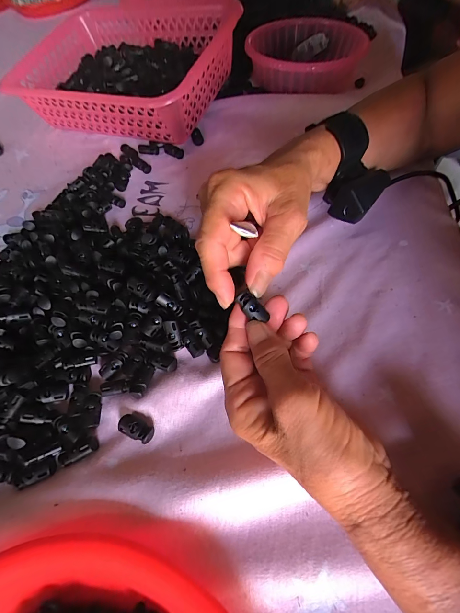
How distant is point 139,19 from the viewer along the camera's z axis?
44.5 centimetres

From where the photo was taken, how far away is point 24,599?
187mm

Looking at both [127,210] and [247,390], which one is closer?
[247,390]

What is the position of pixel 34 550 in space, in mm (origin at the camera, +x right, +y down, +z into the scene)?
(-120, 150, 182)

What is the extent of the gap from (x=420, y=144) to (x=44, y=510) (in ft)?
1.561

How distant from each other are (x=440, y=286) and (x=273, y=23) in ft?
1.504

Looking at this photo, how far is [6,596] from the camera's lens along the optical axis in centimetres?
18.3

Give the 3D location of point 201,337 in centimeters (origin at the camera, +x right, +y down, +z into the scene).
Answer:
(-2.5, 2.7, 25.9)

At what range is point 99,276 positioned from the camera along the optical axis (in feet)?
0.952

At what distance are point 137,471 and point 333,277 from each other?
0.769 ft

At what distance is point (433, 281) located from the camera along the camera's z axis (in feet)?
0.891

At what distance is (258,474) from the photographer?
0.204 metres

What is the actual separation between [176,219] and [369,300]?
223mm

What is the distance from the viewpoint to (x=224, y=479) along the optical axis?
205mm

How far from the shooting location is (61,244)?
317 mm

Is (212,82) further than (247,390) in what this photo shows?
Yes

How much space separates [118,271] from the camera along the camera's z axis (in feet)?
0.961

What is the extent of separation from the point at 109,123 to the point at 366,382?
1.439 ft

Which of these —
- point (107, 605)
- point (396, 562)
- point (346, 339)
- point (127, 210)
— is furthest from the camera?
point (127, 210)

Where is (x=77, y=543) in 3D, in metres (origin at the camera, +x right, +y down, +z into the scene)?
(-0.094, 0.146, 0.184)

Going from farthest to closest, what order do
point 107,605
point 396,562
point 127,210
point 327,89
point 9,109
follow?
point 9,109, point 327,89, point 127,210, point 107,605, point 396,562

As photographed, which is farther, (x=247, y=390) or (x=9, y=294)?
(x=9, y=294)

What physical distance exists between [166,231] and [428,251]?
268 millimetres
